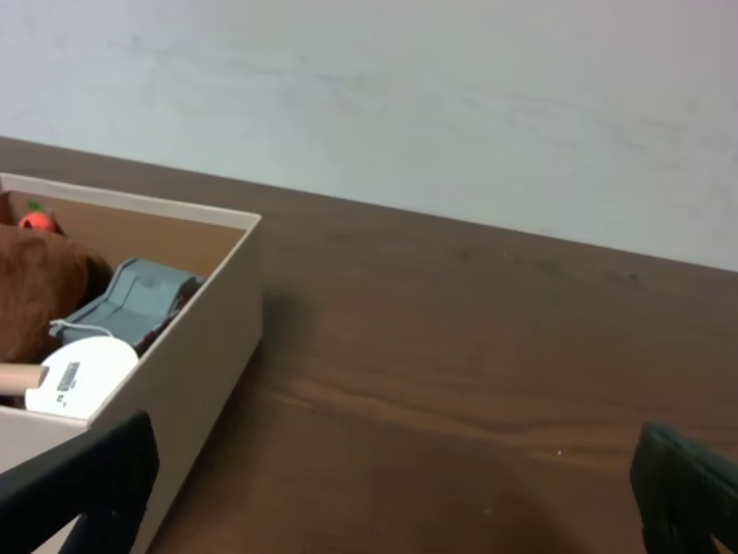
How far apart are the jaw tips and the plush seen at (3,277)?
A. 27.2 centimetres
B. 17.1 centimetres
A. 27.2 centimetres
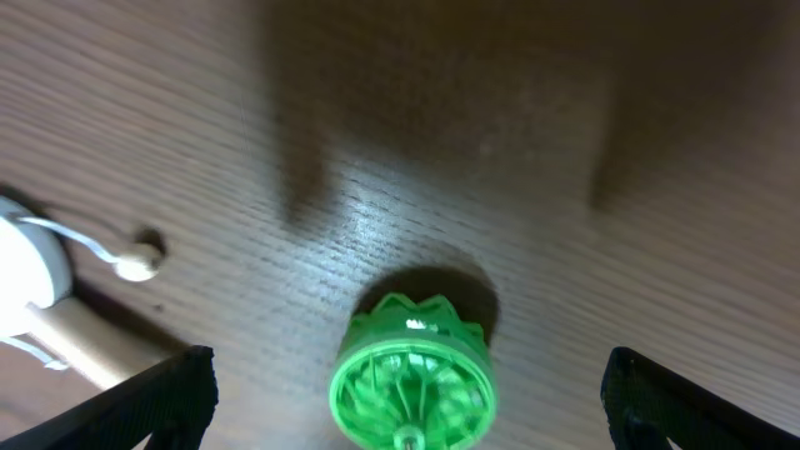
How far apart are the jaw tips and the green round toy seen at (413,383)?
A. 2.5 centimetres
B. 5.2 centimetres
A. 2.5 centimetres
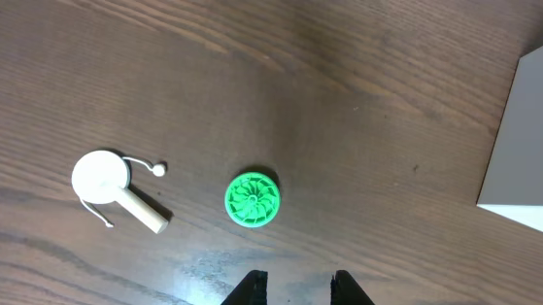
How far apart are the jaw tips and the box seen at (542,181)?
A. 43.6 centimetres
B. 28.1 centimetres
B. 28.1 centimetres
